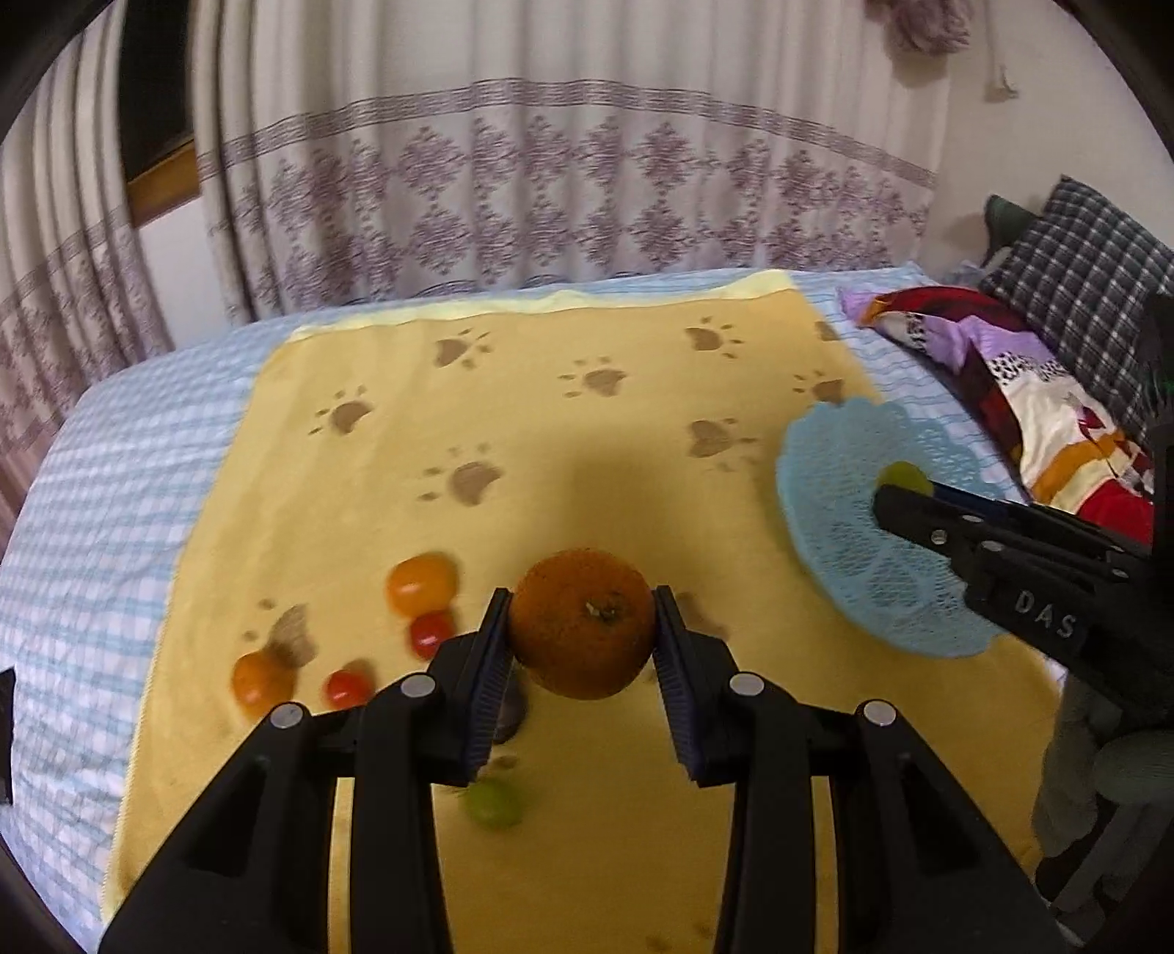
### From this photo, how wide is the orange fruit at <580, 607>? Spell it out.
Three centimetres.

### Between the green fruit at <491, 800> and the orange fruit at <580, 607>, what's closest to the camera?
The orange fruit.

